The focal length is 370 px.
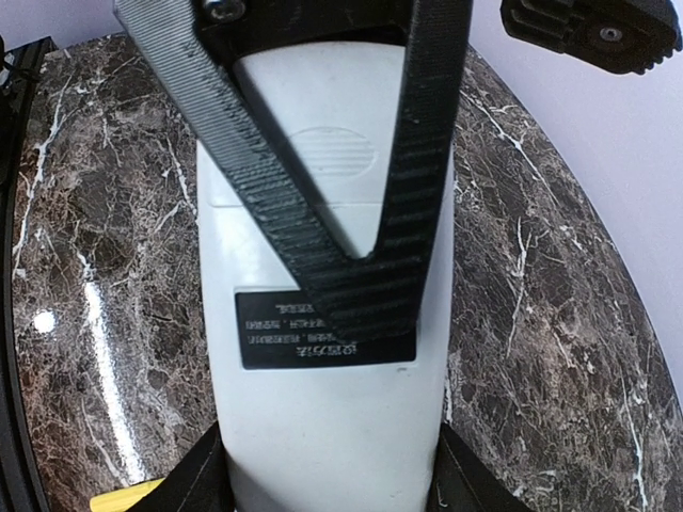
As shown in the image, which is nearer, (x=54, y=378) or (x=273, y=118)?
(x=273, y=118)

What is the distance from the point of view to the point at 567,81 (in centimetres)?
43.9

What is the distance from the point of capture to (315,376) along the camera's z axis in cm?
7.2

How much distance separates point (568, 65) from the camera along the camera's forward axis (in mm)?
425

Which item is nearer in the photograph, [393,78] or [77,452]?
[393,78]

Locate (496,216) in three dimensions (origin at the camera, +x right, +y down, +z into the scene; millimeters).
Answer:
(187, -46, 383)

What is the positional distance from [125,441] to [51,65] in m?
0.50

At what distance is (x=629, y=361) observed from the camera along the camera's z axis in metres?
0.34

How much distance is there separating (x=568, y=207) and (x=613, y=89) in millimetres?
193

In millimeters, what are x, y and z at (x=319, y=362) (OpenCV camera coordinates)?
(-2, 21, 71)

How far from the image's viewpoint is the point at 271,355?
0.07 m

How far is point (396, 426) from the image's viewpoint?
0.07m

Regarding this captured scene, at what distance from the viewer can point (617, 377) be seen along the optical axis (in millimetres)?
327

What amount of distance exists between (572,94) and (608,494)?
54.4cm

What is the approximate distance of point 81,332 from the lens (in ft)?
0.81

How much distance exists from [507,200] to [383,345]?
391 mm

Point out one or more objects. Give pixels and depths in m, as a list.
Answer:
- remote control (320, 416): 0.073 m
- dark label (267, 341): 0.071 m
- ribbed oval thumb grip (333, 154): 0.066 m

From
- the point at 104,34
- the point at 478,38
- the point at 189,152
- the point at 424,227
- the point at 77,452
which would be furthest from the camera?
the point at 478,38
